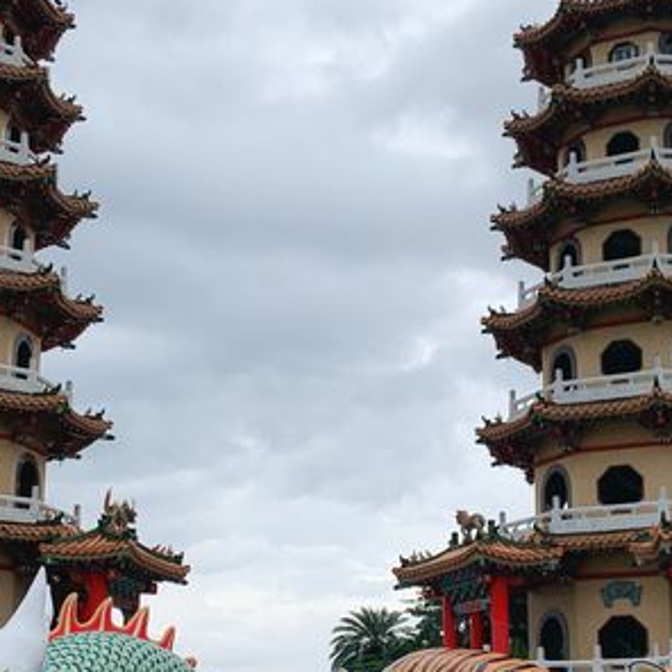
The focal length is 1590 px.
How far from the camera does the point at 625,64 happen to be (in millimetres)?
35675

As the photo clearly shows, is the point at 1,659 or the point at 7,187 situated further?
the point at 7,187

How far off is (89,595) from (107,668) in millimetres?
7196

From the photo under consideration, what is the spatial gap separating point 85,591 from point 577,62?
16487 millimetres

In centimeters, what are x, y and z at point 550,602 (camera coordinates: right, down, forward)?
(442, 550, 3272)

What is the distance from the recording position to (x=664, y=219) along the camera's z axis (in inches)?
1354

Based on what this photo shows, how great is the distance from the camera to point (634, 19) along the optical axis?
36.3 metres

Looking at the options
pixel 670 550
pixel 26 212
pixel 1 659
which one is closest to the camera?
pixel 1 659

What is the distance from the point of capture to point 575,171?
1370 inches

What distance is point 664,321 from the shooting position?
33.0 metres

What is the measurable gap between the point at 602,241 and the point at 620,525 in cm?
699

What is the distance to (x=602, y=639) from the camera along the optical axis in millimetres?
31741

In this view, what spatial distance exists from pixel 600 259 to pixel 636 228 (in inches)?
41.0

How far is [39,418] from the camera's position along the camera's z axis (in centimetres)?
3207

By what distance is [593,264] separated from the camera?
34.2 m

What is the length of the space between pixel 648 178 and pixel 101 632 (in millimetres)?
15473

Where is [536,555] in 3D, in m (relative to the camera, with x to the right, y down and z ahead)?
(3.84, 4.19, 30.35)

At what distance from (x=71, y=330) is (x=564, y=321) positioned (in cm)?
1081

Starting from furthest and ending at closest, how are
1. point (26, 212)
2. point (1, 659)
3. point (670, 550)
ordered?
point (26, 212), point (670, 550), point (1, 659)

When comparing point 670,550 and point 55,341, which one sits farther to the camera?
point 55,341

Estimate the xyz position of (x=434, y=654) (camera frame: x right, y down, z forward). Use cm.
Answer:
(156, 505, 2503)

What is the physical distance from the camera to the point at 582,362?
3399cm
